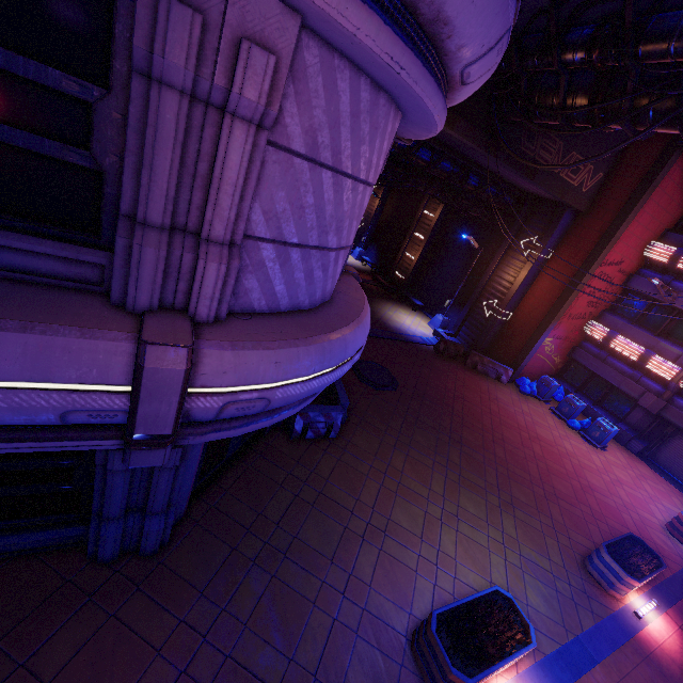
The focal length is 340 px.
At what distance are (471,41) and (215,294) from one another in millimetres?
3794

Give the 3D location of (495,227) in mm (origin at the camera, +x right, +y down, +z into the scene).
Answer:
(9645, -7109, 21359)

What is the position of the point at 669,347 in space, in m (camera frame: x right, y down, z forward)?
(16.08, 0.29, 16.73)

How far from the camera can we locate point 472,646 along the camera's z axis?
5.76 m

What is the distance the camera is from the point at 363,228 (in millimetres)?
33656

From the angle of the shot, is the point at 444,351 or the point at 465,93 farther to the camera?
the point at 444,351

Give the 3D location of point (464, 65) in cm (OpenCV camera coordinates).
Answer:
(143, -319, 395)

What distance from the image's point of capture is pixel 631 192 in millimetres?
15594

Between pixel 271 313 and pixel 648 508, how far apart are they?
1710cm

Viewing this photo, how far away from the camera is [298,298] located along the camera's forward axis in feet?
16.7

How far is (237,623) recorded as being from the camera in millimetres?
5539

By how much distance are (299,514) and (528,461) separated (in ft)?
32.2

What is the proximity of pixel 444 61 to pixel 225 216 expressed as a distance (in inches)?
119

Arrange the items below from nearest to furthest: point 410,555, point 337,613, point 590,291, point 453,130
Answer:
point 337,613 < point 410,555 < point 453,130 < point 590,291

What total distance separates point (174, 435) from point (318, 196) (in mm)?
3371

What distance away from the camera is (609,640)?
306 inches

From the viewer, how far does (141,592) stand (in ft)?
17.8

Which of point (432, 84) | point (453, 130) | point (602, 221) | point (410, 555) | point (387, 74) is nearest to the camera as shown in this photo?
point (387, 74)

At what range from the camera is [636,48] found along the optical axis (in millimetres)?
7895

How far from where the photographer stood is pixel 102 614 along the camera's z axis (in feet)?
16.5

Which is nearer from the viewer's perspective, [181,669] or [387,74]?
[387,74]

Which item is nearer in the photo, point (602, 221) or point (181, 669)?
point (181, 669)

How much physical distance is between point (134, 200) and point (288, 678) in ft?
22.5
